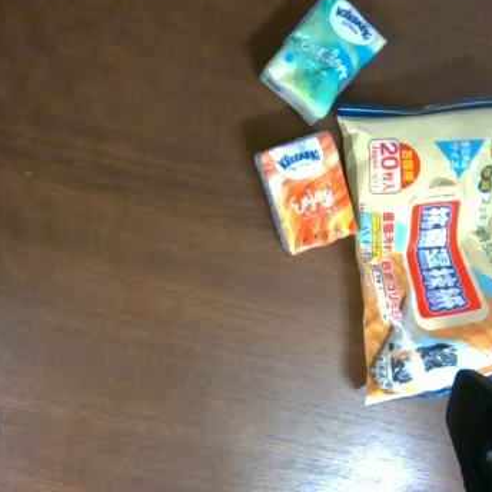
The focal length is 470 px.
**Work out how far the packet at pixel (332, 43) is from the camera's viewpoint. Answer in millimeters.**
308 mm.

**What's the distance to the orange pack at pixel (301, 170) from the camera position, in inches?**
12 in.

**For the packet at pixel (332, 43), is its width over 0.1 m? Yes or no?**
No.

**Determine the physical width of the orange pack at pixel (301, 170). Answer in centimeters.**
5 cm.

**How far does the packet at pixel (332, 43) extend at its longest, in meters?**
0.07 m.

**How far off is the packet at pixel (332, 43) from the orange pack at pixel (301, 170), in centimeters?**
9 cm.

